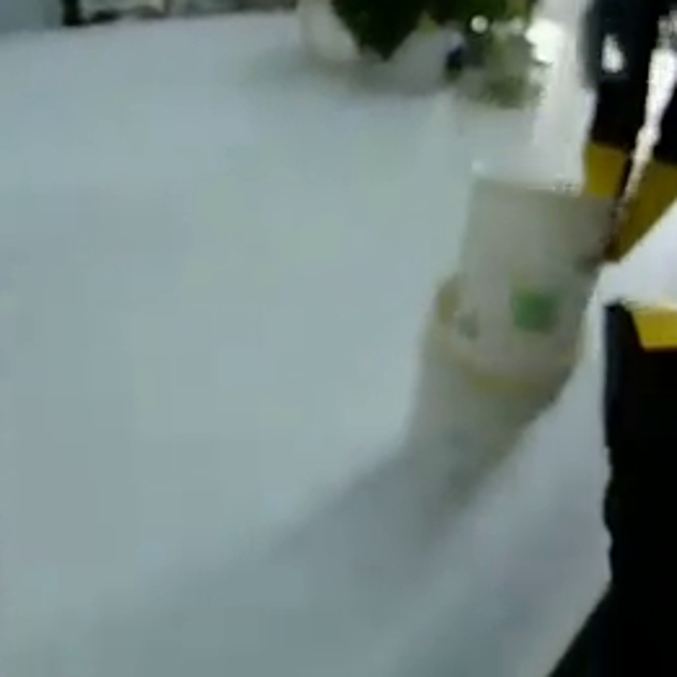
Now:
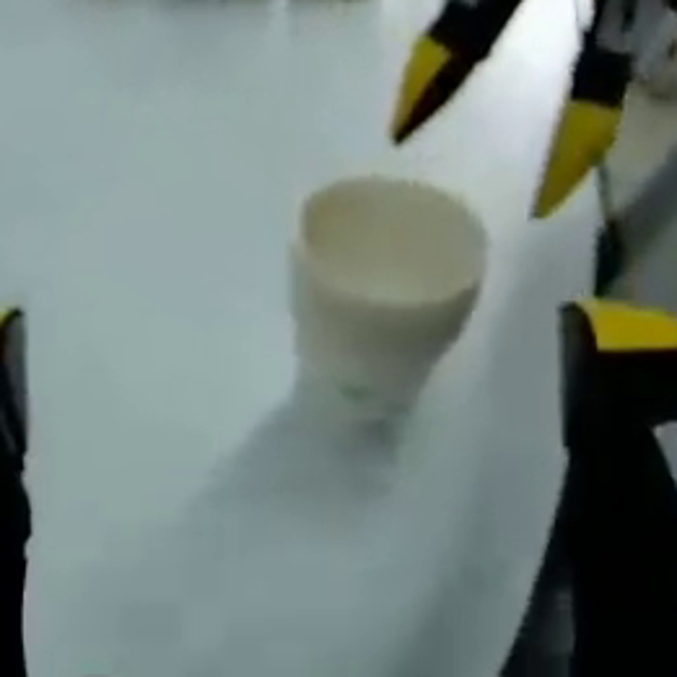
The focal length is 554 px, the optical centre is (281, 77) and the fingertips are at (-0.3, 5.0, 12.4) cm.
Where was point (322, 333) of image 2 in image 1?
[434, 392]
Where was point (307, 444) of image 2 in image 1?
[399, 494]
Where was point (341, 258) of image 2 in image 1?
[458, 316]
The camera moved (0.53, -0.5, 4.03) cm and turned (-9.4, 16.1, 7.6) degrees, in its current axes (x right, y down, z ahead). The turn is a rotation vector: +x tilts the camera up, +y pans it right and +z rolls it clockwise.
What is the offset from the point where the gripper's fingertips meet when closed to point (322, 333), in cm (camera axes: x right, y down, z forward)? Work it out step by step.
In image 1: (434, 392)
Lens distortion: too large to triangulate
Depth ~ 17.8 cm
Right of the camera ~ 1.4 cm
Down from the camera ~ 8.9 cm
Offset = (right, down, depth) - fingertips = (1.4, 8.9, 17.8) - (-0.3, 5.0, 12.4) = (1.7, 3.9, 5.4) cm
Would closing now pinch that exact spot? no
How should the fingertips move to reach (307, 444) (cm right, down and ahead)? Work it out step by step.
In image 1: (399, 494)
Lens distortion: too large to triangulate
Depth ~ 21.3 cm
Right of the camera ~ 1.2 cm
Down from the camera ~ 16.8 cm
Offset = (right, down, depth) - fingertips = (1.2, 16.8, 21.3) - (-0.3, 5.0, 12.4) = (1.5, 11.8, 8.9) cm
Would closing now pinch that exact spot? no
